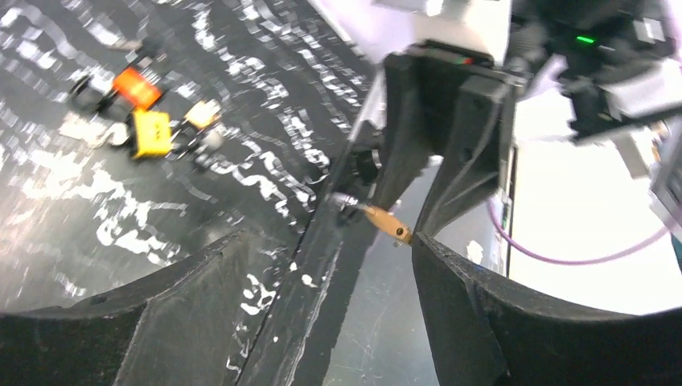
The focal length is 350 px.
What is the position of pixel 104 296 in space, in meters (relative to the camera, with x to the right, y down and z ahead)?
(-0.055, 0.024, 0.082)

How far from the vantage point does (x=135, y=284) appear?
0.291 ft

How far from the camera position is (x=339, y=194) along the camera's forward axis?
1.892ft

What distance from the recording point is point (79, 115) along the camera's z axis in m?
0.36

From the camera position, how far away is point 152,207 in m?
0.38

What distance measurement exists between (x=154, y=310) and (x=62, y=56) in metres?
0.42

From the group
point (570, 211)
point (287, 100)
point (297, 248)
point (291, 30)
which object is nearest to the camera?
point (297, 248)

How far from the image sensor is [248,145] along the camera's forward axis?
48.5 centimetres

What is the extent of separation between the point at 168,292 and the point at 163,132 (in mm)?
353

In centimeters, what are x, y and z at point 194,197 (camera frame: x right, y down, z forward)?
(-16.9, 0.1, 41.8)

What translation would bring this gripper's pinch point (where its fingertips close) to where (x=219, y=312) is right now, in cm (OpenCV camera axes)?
(-3.4, 1.9, -4.0)

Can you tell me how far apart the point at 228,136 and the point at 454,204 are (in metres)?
0.33

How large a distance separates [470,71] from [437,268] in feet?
0.45

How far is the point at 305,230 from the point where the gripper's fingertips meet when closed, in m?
0.37

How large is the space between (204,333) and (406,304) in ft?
1.89

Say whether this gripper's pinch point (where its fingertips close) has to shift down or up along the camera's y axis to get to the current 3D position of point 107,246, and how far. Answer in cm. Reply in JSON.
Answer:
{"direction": "down", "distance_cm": 3.3}

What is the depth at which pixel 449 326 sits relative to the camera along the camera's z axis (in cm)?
9.9

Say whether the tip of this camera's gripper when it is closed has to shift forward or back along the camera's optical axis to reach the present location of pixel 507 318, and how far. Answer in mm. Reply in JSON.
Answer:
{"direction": "back", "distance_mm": 83}

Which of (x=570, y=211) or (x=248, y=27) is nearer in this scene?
(x=248, y=27)

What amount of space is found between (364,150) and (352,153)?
28mm

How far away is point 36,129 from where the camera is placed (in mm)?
332

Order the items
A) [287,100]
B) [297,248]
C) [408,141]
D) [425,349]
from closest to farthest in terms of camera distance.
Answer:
[408,141] → [297,248] → [287,100] → [425,349]

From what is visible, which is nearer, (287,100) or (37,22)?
(37,22)

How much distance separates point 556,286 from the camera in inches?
87.40

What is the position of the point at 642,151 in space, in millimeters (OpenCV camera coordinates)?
(599, -87, 669)

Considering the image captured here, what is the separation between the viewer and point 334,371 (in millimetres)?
491
